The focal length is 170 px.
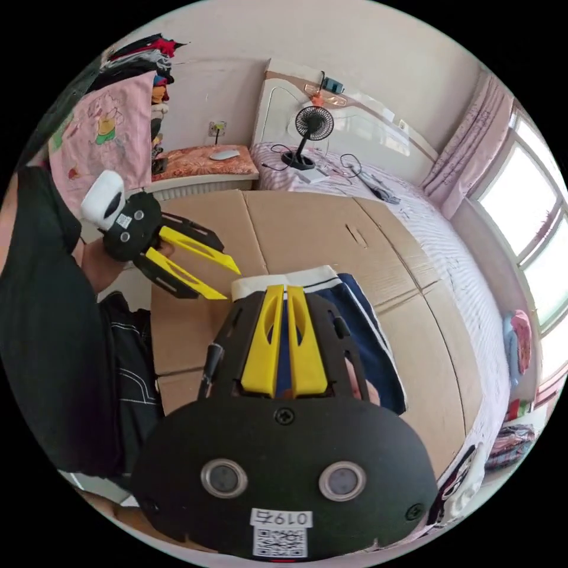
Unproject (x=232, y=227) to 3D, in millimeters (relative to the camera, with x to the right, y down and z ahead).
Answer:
(-163, -188, 484)

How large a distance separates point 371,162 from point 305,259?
173.9 centimetres

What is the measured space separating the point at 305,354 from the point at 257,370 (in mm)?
23

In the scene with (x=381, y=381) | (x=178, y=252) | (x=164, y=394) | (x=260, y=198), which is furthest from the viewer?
(x=260, y=198)

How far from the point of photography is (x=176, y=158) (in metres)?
0.74

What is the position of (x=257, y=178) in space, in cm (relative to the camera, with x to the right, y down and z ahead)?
(-15.4, -62.7, 82.7)

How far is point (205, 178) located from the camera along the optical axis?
731mm

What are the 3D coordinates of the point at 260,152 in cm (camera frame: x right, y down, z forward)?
(-15.9, -87.6, 86.6)

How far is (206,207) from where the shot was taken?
511 mm

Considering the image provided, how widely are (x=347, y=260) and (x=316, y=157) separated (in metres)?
0.99

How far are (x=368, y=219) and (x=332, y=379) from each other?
84.6 cm

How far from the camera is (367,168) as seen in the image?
4.022 ft

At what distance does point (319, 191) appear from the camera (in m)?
0.75

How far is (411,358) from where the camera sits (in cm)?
38.8

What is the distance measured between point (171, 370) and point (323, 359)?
1.155 feet

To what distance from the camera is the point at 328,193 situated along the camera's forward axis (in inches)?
29.69

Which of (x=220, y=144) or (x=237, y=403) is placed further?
(x=220, y=144)

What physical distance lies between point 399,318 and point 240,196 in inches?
28.07

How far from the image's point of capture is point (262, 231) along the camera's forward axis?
0.50 metres

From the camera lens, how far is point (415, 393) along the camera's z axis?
1.093 ft

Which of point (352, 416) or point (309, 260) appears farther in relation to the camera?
point (309, 260)

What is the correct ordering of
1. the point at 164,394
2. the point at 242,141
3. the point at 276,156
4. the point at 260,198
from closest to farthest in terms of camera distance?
the point at 164,394 < the point at 260,198 < the point at 276,156 < the point at 242,141

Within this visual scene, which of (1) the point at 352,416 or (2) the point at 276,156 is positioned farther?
(2) the point at 276,156
